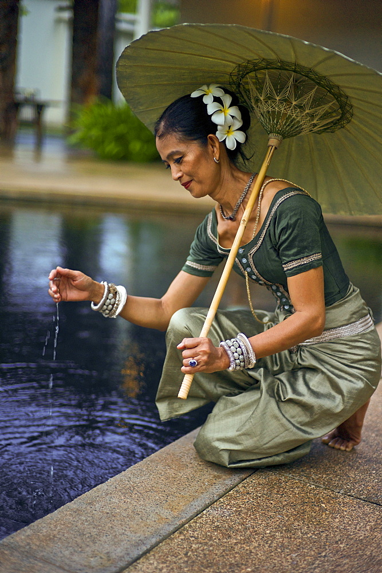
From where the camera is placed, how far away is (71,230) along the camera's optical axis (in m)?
8.12

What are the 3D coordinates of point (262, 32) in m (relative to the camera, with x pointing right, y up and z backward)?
(0.22, 0.78, -2.04)

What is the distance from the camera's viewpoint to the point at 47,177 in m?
11.4

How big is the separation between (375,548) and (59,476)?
1.23m

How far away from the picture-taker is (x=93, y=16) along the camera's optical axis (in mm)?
18812

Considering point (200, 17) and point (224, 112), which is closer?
point (224, 112)

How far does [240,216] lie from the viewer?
258cm

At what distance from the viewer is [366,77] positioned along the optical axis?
2105 millimetres

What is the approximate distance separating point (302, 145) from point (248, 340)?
39.5 inches

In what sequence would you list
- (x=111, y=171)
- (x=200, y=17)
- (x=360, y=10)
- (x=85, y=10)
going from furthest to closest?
1. (x=85, y=10)
2. (x=111, y=171)
3. (x=200, y=17)
4. (x=360, y=10)

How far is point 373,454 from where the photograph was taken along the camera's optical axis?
2.73 meters

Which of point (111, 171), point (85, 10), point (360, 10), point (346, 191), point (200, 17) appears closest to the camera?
point (346, 191)

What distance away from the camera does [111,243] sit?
24.7ft

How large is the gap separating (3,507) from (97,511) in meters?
0.40

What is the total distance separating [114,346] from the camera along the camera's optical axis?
430cm

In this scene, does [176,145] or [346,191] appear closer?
[176,145]

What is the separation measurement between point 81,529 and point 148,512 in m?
0.24

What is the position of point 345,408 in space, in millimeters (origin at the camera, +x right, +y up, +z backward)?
(585, -460, -2521)

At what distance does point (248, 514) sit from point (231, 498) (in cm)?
11

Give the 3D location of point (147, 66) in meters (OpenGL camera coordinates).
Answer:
(-0.17, 0.84, -2.55)

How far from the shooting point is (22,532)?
2.00 m

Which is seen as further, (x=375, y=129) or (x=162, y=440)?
(x=162, y=440)

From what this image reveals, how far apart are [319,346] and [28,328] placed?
2455mm
